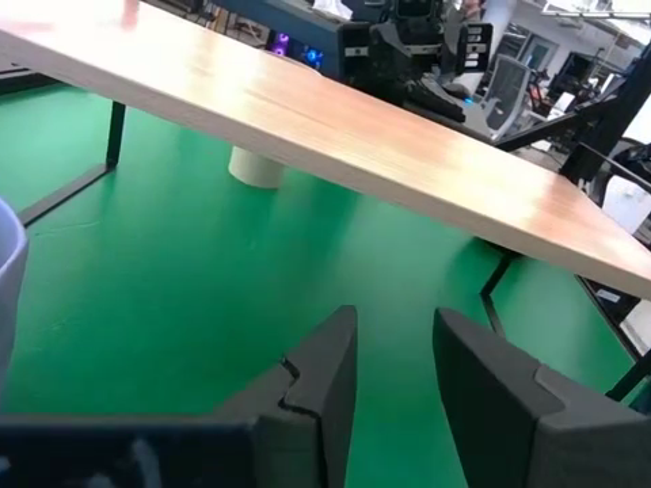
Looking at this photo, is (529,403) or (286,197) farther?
(286,197)

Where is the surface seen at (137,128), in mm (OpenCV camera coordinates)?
(-229, -142, 555)

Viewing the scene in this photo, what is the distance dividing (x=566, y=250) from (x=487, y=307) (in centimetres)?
25.2

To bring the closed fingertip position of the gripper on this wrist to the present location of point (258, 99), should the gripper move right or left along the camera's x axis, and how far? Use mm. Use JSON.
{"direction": "left", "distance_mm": 58}

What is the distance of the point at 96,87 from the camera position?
0.710ft

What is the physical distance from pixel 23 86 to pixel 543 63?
333.1cm

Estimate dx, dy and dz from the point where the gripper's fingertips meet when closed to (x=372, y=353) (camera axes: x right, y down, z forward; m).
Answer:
(0.022, 0.072, 0.258)

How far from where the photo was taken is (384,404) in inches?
12.65

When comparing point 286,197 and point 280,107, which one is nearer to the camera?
point 280,107

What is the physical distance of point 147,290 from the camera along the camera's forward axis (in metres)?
0.34

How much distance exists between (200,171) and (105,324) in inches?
10.24

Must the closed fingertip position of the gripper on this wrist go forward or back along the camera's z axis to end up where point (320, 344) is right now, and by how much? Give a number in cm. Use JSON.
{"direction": "back", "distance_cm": 2.6}

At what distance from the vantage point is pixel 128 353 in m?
0.29

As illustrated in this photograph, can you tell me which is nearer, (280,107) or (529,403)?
(529,403)

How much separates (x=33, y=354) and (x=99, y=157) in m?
0.27

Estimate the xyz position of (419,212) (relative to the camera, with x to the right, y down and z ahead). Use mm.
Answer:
(51, -17, 232)

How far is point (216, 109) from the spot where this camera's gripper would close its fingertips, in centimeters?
16.1

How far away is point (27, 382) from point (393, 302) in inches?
11.68

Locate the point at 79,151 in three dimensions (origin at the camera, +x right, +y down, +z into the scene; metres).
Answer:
(-0.255, -0.097, 0.475)

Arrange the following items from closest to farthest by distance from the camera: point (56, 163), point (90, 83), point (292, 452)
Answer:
point (292, 452), point (90, 83), point (56, 163)

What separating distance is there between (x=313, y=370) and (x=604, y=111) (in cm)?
75.1

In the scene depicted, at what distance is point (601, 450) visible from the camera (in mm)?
43

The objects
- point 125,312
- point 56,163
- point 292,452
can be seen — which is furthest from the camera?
point 56,163

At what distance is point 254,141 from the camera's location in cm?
22.4

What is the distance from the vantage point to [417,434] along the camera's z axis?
309 millimetres

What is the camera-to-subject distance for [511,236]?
9.31 inches

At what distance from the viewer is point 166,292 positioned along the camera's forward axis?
1.127 ft
